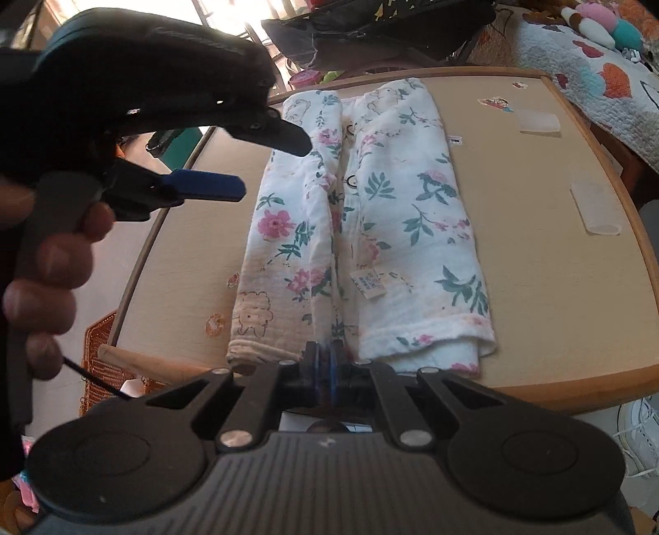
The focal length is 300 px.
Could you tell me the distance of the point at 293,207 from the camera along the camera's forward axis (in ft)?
0.764

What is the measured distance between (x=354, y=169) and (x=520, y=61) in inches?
33.38

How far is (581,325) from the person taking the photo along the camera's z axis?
135 mm

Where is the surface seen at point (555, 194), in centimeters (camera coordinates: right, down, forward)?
(17.7, -6.3, 18.2)

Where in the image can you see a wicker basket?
(99, 362)

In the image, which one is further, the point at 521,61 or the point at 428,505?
the point at 521,61

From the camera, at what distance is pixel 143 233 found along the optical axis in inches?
46.58

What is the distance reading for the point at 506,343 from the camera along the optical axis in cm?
14.8

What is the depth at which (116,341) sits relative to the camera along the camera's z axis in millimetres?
249

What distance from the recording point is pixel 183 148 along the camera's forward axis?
1.052 meters

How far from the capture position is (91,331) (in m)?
0.673

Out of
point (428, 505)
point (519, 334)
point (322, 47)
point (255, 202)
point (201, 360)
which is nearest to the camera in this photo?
point (428, 505)

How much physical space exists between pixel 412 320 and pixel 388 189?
0.097m

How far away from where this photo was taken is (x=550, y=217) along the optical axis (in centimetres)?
17.5

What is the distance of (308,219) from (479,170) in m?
0.143

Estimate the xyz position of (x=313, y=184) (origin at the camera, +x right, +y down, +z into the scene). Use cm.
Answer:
(-0.9, -7.0, 22.6)

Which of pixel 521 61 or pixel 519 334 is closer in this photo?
pixel 519 334

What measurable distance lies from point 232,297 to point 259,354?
0.073 meters
